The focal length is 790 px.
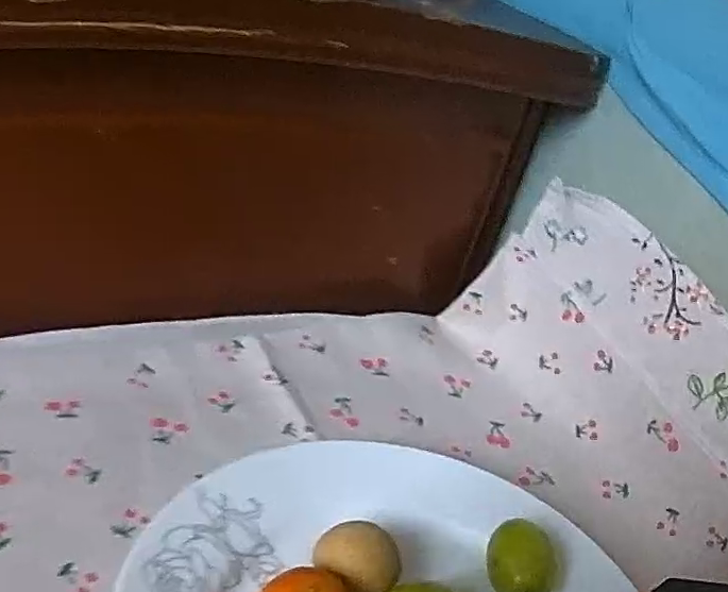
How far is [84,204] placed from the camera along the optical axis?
1.022 ft

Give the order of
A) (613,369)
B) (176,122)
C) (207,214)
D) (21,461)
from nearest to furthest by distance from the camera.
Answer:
(21,461) → (176,122) → (207,214) → (613,369)

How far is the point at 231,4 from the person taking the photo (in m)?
0.278

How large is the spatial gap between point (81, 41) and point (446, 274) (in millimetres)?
249

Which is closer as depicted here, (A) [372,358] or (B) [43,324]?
(B) [43,324]

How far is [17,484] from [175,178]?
142 millimetres

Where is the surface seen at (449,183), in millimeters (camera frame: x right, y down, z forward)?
(44, -59, 406)

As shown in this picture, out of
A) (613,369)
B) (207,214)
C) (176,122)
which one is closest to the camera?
(176,122)

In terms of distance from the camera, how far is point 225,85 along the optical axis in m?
0.312

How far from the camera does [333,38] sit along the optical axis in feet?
1.009

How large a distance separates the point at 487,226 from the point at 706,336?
142 millimetres

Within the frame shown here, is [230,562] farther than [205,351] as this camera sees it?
No

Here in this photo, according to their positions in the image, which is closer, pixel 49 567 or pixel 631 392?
pixel 49 567

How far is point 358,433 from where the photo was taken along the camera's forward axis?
1.132 feet

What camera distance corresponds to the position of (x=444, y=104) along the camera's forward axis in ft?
1.223

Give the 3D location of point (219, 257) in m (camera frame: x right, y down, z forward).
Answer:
(-0.066, -0.019, 0.364)

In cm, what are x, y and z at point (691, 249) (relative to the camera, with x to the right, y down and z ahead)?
(15.2, -2.7, 35.0)

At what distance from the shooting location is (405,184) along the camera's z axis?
39.1 centimetres

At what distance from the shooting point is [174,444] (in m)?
0.305

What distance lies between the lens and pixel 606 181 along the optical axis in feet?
1.294

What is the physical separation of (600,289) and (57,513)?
10.68 inches

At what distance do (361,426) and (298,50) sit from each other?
0.164 metres

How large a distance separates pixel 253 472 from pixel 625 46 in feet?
0.915
